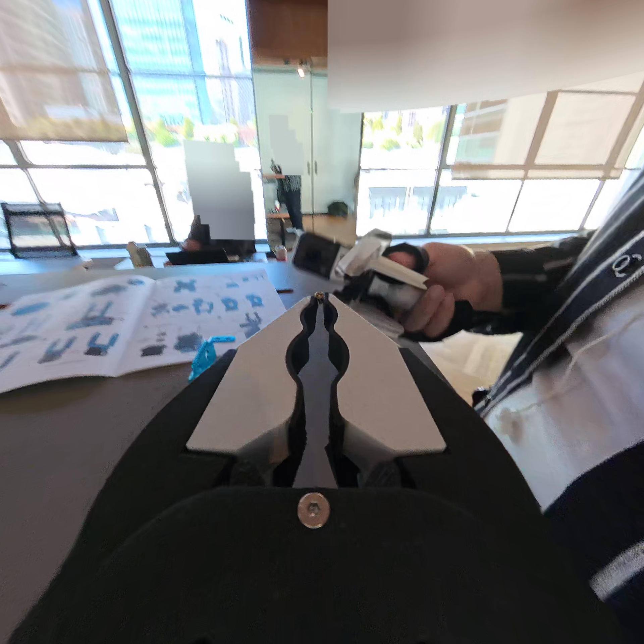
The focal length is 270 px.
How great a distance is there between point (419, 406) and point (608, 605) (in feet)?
0.51

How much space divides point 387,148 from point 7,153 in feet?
13.05

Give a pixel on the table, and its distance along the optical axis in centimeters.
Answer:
(69,435), 22.9 centimeters

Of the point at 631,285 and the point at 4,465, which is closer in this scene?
the point at 631,285

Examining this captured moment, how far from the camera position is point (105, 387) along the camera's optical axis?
278 millimetres

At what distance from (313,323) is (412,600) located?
0.10 m

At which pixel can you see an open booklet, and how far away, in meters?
[139, 320], 0.391 meters

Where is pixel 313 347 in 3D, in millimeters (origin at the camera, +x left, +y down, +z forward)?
(10, 32, 340)

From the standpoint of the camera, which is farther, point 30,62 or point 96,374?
point 30,62

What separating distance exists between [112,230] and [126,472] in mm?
4154

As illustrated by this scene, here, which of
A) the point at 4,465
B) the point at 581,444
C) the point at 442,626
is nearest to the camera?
the point at 442,626

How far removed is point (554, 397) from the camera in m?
0.18

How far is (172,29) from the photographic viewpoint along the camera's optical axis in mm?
2442

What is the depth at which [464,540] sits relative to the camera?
4.6cm

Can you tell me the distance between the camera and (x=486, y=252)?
0.27 m

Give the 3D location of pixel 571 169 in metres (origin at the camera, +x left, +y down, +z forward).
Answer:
(-3.300, -2.022, 3.575)

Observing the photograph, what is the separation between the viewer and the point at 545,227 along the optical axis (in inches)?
156.64

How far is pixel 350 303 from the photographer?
20.5cm

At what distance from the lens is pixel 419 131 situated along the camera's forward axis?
313.2cm
